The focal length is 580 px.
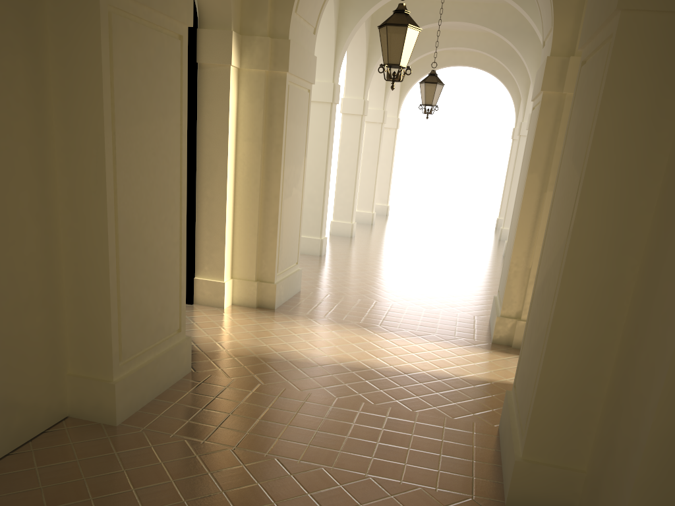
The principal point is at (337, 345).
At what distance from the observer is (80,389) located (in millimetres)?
5284

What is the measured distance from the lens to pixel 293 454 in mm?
5127

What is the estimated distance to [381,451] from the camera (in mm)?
5332

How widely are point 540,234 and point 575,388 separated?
4.45 m

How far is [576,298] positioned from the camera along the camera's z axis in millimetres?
4125

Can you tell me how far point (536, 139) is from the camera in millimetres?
7929

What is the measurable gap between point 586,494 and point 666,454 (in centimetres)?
114

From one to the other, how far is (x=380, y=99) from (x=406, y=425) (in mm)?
17169

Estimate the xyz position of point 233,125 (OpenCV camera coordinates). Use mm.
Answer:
(-1542, -3263, 8576)

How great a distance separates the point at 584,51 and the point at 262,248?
5642 mm

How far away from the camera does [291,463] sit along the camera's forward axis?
196 inches

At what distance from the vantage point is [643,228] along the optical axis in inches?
153

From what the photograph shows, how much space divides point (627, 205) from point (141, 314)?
13.8ft

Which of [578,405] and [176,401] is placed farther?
[176,401]

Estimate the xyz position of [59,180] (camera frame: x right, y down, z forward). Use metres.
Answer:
(-2.29, -1.36, 4.76)

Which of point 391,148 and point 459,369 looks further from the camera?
point 391,148

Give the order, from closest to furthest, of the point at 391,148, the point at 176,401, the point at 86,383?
the point at 86,383 < the point at 176,401 < the point at 391,148

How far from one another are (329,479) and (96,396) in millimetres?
2279

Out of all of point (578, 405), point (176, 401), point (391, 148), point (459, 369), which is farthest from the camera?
point (391, 148)

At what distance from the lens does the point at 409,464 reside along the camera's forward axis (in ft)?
16.9

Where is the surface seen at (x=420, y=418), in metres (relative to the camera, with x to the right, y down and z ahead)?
(0.87, 0.77, 6.09)

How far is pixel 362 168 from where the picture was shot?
21.1 metres
